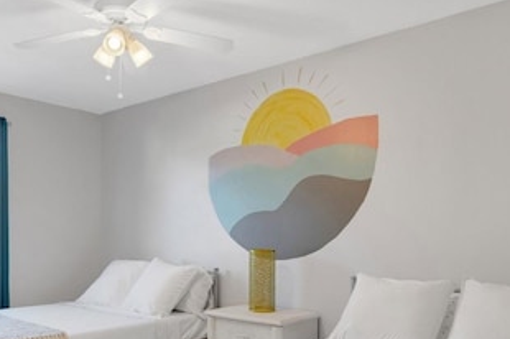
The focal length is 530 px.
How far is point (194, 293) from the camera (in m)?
3.964
